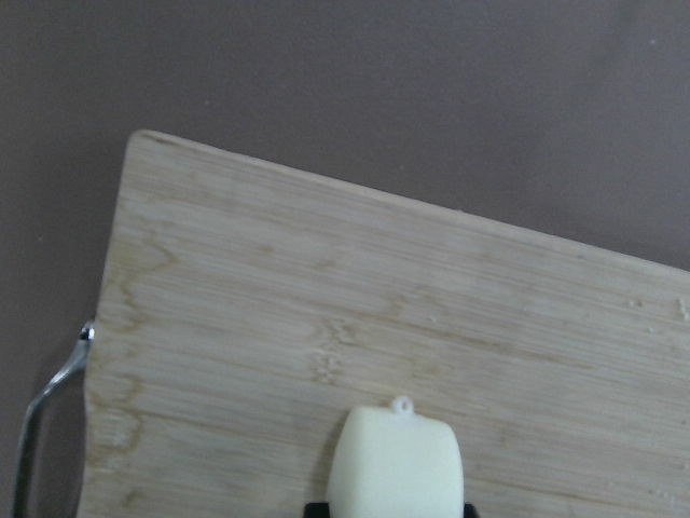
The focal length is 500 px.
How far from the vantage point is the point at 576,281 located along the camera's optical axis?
16.1 cm

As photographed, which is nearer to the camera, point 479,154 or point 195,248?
point 195,248

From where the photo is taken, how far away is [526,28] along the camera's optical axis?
0.16 meters

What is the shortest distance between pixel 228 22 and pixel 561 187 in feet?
0.40

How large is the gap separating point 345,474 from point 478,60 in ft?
0.44

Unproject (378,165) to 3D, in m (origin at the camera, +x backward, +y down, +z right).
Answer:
(-0.166, -0.031, 0.011)

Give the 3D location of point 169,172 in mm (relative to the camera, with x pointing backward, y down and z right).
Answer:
(-144, -25, -51)

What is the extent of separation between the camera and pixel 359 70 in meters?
0.16

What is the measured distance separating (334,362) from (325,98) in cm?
8.4

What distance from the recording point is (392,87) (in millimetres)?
162

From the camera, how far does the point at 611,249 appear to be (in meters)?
0.18

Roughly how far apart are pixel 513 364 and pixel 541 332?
0.01 metres

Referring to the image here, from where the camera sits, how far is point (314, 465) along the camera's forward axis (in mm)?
162

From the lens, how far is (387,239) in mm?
153

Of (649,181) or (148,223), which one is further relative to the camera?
(649,181)

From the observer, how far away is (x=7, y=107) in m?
0.15

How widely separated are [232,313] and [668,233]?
155 mm

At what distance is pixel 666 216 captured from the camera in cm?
17.8

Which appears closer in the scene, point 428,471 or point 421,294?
point 428,471

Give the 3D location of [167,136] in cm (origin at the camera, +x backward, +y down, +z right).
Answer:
(-14.3, -3.5, -5.1)

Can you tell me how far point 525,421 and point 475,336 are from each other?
35mm
